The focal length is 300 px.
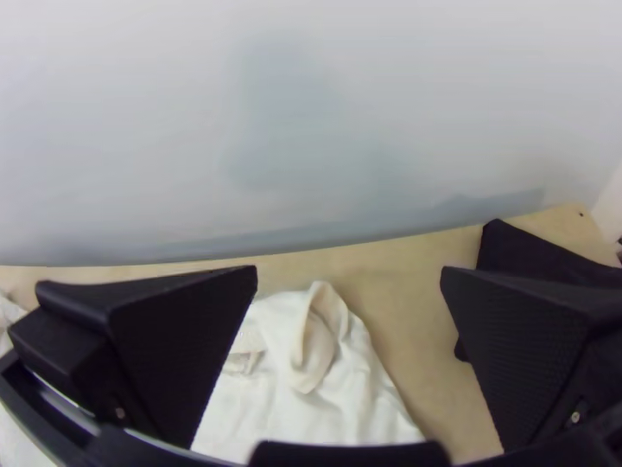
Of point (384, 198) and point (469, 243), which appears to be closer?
point (469, 243)

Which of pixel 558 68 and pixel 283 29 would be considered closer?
pixel 283 29

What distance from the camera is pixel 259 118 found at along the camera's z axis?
241 millimetres

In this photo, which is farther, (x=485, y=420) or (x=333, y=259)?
(x=333, y=259)

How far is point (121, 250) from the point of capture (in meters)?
0.36

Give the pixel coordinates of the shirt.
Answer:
[307,345]

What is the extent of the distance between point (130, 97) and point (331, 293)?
9.96 inches

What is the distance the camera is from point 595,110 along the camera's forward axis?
24.4 cm

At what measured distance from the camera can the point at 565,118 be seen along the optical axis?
0.847 feet

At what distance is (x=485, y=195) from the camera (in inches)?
13.96

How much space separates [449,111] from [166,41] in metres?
0.27

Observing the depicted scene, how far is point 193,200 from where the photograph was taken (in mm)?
305

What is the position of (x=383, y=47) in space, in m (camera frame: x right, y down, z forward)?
(0.055, -0.148, 0.198)

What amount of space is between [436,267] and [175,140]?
10.92 inches

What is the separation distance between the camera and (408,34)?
0.620 feet

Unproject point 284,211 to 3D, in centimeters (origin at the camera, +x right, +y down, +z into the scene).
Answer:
(-3.0, -2.4, 33.1)

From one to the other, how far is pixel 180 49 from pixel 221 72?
1.62 inches

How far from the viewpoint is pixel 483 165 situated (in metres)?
0.31
